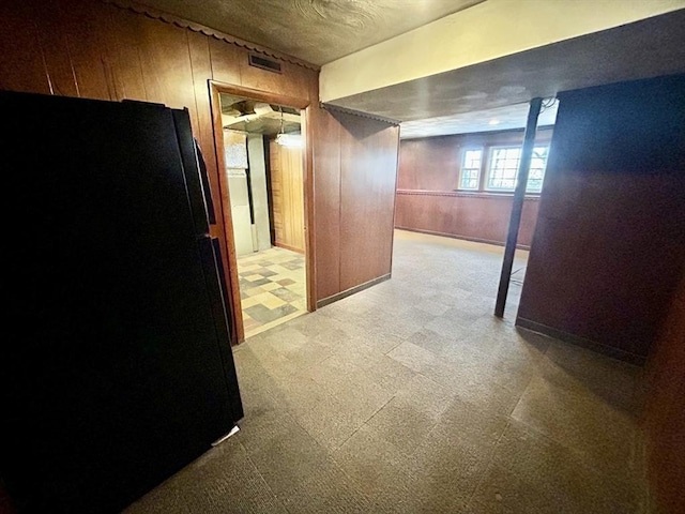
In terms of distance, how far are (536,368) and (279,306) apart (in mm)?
2603

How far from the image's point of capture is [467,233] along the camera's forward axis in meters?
6.57

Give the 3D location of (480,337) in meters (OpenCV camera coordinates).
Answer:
(1.34, 0.78, 2.68)

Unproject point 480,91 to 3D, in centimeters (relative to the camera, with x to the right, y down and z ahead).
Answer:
(109, -132, 220)

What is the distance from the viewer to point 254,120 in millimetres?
4066

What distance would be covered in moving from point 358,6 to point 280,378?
252 cm

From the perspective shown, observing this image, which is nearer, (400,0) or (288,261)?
(400,0)

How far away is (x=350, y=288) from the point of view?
3621mm

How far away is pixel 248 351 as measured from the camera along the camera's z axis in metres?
2.47

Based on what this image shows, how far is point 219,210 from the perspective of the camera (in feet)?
7.34

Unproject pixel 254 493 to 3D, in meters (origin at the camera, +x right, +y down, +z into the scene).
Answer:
(-0.43, 1.15, 1.35)

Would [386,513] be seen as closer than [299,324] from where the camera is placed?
Yes

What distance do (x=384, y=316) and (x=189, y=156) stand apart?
2436 mm

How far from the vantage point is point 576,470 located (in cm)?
146

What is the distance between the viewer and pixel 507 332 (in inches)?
109

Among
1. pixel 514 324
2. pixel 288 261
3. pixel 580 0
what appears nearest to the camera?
pixel 580 0

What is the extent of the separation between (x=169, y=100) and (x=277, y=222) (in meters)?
4.08

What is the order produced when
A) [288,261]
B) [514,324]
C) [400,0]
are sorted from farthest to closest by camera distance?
[288,261] → [514,324] → [400,0]

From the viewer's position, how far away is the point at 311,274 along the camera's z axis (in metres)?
3.12

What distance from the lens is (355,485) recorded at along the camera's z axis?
1.39m

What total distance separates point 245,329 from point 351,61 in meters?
2.66

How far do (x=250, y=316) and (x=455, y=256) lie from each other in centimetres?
407

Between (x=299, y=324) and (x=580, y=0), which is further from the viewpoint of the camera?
(x=299, y=324)
